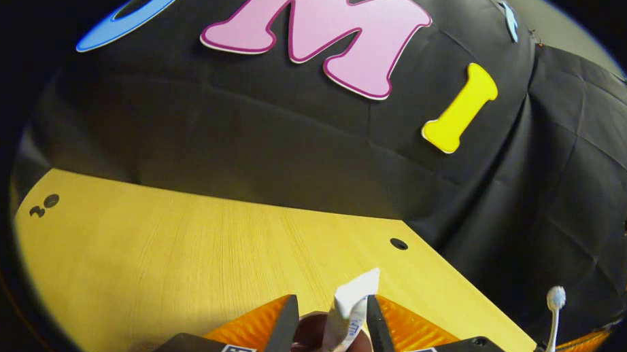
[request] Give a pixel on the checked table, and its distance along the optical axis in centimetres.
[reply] no checked table visible
